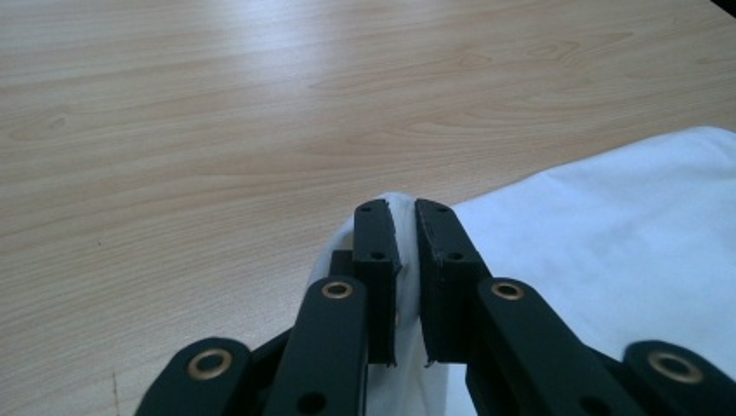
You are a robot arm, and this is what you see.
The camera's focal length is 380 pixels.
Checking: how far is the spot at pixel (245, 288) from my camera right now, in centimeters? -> Approx. 18.7 cm.
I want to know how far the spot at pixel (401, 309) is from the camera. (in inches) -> Approx. 3.6 in.
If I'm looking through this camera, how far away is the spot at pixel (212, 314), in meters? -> Approx. 0.178 m.
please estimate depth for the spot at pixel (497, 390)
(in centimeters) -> Approx. 6.5 cm.
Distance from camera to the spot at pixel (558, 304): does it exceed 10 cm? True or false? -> True.
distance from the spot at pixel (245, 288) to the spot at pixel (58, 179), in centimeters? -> Approx. 12.4 cm.
